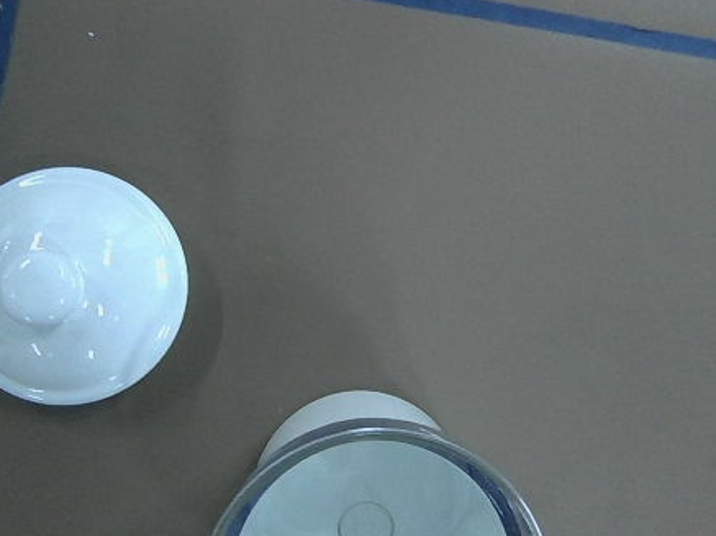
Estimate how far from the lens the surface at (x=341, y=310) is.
0.362 metres
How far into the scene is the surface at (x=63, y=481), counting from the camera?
0.356 metres
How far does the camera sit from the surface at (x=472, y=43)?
0.363 metres
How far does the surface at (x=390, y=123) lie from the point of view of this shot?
0.362 metres
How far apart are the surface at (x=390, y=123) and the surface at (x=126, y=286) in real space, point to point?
0.144 metres
